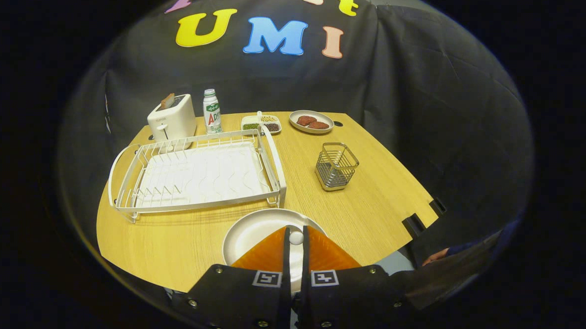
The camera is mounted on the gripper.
**Q: distance between the round white plate at [248, 234] and the wooden worktop at [369, 208]?
[1] 14.1 cm [2] 30.7 cm**
[2] 30.7 cm

**I'm checking: the wooden worktop at [369, 208] further than 16 cm from the camera?
[1] No [2] Yes**
[2] Yes

**Do you think point [345, 224] or point [353, 255] is closer to the camera?
[1] point [353, 255] [2] point [345, 224]**
[1] point [353, 255]

**How far back from the lens is the round white plate at [248, 234]?
[1] 14.0 cm [2] 58.1 cm [3] 6.9 cm [4] 28.5 cm**
[4] 28.5 cm

